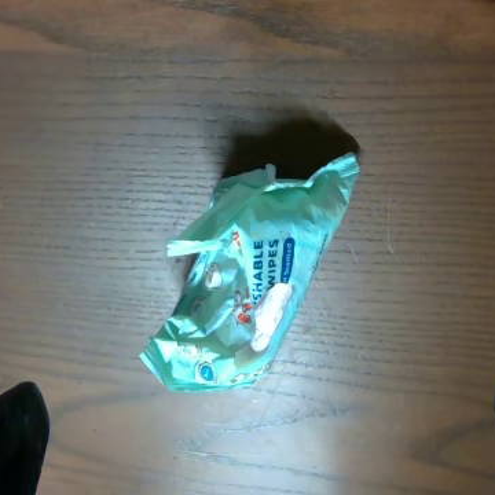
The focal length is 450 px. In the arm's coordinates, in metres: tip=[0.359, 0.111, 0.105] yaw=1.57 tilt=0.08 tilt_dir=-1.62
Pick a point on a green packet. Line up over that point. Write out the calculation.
Green packet: pixel (263, 233)
Where the gripper would land: (274, 263)
Error right in the picture ≈ -0.004 m
Error up in the picture ≈ 0.011 m
Picture right, in the arm's axes = (cos(yaw), sin(yaw)) = (cos(1.57), sin(1.57)) = (0.001, 1.000)
Picture up, in the arm's axes = (-sin(yaw), cos(yaw)) = (-1.000, 0.001)
Move = error right × picture right + error up × picture up = -0.004 × (0.001, 1.000) + 0.011 × (-1.000, 0.001) = (-0.011, -0.004) m
Goal = tip + move = (0.359, 0.111) + (-0.011, -0.004) = (0.348, 0.107) m
Distance to move = √((-0.011)² + (-0.004)²) = 0.012 m
Lined up before moving (within 0.02 m)? 0.012 < 0.02, so yes
